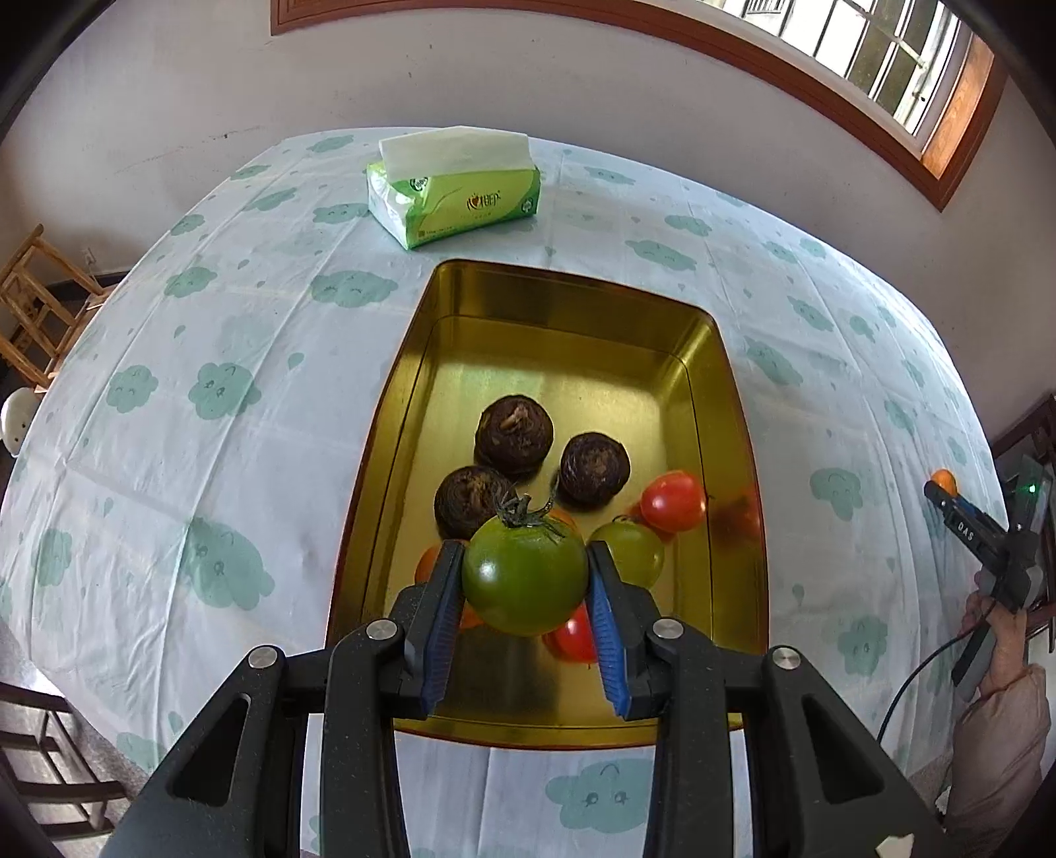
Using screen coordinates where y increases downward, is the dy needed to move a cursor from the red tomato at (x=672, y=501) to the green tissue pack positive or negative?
negative

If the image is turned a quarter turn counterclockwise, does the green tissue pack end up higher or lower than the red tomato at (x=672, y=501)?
lower

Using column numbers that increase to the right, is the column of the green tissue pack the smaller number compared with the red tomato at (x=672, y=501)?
yes

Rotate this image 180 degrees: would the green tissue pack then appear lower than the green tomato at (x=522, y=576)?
yes

